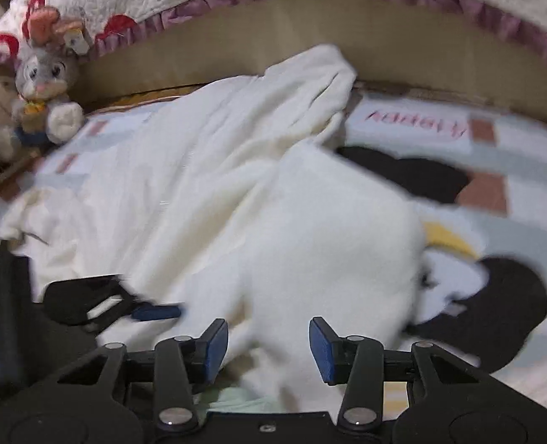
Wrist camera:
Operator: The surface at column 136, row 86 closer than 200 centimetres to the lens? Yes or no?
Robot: yes
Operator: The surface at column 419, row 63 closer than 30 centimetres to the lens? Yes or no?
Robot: no
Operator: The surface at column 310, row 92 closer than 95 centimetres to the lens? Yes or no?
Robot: yes
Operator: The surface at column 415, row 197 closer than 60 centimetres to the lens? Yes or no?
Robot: yes
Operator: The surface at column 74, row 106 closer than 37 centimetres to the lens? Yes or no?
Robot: no
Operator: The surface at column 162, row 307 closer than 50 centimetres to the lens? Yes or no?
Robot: yes
